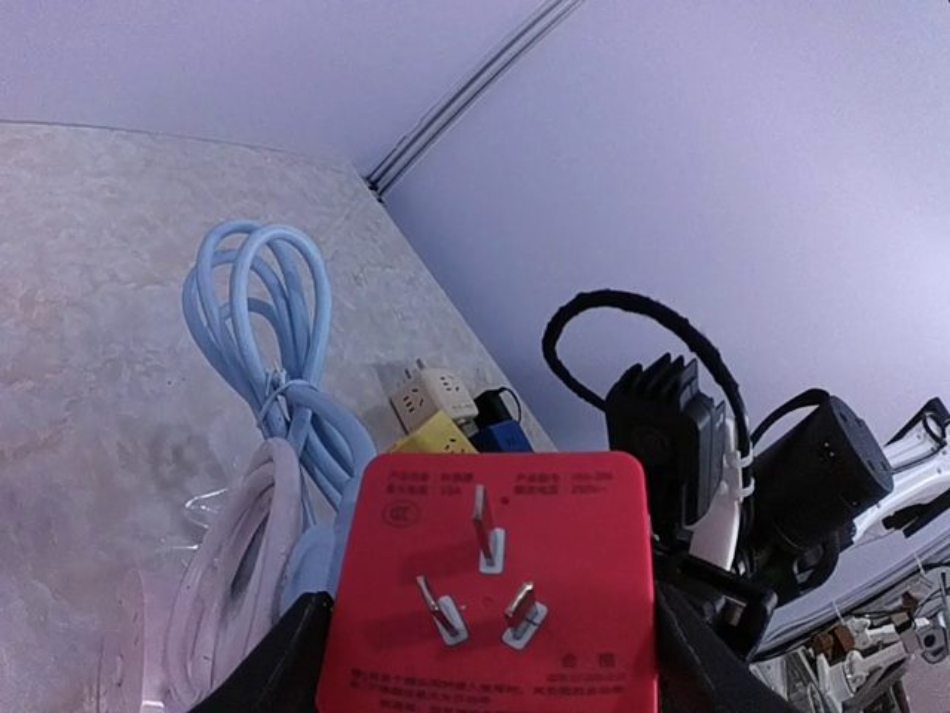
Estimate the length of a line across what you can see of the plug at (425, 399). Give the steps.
Physical size ≈ 7.0 cm
Endpoints: (397, 413), (460, 382)
Apparent size = sqrt((460 - 397)^2 + (413 - 382)^2) = 70 px
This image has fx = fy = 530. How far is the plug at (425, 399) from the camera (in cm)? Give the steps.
Depth = focal length * physical size / apparent size = 530 * 7.0 / 70 = 53.0 cm
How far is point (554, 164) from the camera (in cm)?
74.6
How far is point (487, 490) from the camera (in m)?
0.100
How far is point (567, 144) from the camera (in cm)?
73.2
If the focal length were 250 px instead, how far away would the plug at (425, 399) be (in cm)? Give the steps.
Depth = focal length * physical size / apparent size = 250 * 7.0 / 70 = 25.0 cm
